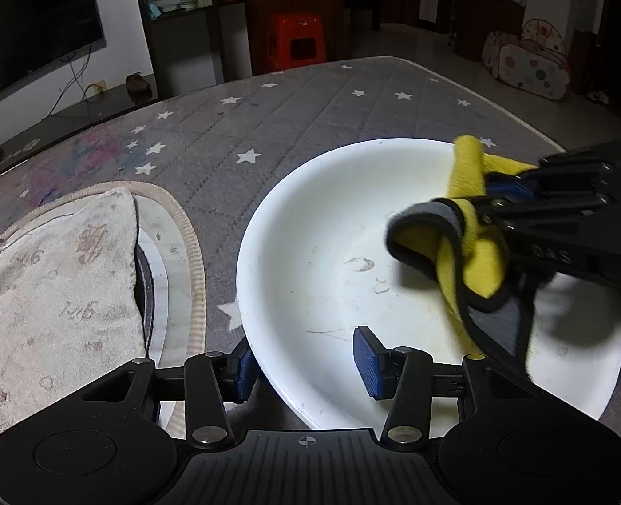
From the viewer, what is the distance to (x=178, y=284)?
202mm

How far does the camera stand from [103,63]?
149.9 cm

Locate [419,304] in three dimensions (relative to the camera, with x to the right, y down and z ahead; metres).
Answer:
(0.062, 0.029, 0.180)

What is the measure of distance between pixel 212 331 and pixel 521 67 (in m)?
3.040

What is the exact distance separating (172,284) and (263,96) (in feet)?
0.960

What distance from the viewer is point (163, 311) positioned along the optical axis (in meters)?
0.190

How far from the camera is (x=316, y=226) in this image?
0.668ft

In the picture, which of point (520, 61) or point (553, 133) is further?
point (520, 61)

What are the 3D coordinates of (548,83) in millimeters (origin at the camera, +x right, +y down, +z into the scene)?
(2025, -1445, 2005)

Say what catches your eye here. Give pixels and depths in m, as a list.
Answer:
- beige stained towel [43, 288]: 0.201 m
- wide white bowl [331, 243]: 0.206 m
- round woven-edged mat [189, 252]: 0.219 m
- cloth [473, 252]: 0.162 m

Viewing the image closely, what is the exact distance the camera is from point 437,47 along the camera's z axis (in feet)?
9.660

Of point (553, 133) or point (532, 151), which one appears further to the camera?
point (553, 133)

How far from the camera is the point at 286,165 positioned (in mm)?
281

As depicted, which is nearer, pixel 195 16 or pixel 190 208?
pixel 190 208

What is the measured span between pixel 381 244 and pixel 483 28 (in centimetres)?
349.7

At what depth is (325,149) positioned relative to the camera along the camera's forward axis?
0.975 ft

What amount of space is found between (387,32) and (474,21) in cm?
121.4

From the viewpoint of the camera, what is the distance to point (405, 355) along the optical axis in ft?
0.349
